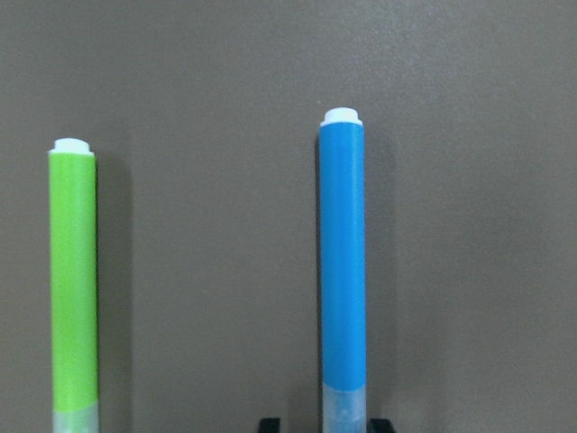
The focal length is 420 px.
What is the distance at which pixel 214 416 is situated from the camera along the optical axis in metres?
0.161

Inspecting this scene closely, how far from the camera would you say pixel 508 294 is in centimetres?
15.6

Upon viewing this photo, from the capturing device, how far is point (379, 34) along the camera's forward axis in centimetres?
15.8

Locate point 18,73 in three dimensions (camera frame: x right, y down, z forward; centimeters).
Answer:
(-10.7, -5.6, 16.4)

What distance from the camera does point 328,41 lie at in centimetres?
15.9

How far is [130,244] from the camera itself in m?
0.162

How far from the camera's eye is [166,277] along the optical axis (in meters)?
0.162

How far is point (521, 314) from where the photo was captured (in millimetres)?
155

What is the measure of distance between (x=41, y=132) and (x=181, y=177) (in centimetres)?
5.9

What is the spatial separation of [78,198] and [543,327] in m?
0.179

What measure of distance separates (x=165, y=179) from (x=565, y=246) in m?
0.154

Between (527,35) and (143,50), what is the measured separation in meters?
0.146

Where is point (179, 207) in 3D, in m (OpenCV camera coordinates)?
(-0.042, -0.003, 0.161)

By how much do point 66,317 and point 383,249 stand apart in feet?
0.392

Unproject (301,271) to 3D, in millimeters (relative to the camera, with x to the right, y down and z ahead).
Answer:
(5, 22, 159)

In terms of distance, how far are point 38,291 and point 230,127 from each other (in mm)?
100

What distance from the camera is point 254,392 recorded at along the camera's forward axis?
0.524ft

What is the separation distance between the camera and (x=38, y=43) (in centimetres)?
16.4
